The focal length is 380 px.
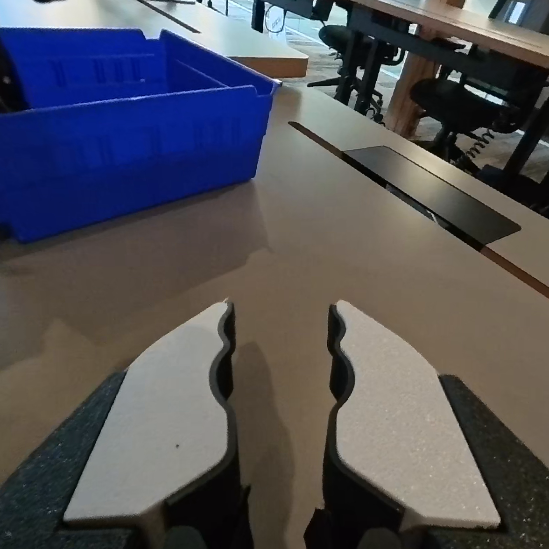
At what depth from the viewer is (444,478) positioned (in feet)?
0.200

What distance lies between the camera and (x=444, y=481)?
60 mm

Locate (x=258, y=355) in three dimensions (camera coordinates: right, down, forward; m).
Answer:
(-0.011, 0.064, 0.272)

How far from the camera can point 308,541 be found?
176 millimetres

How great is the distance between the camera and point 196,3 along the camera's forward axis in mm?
1082

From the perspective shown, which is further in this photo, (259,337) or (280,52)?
(280,52)

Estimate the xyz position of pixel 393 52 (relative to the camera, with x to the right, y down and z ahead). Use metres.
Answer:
(0.861, -1.516, 2.995)

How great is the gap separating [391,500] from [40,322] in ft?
0.926

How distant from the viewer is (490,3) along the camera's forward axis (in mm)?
3760

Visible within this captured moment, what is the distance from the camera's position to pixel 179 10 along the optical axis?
977 mm

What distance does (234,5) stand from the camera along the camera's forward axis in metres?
4.946

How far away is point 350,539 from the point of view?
0.179m

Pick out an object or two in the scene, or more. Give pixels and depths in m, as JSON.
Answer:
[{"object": "table", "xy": [318, 229], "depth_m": 0.422}]

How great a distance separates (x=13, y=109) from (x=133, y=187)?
10.7 cm

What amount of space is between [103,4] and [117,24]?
172mm

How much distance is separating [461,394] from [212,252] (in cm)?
30.2

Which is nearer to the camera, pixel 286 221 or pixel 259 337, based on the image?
pixel 259 337
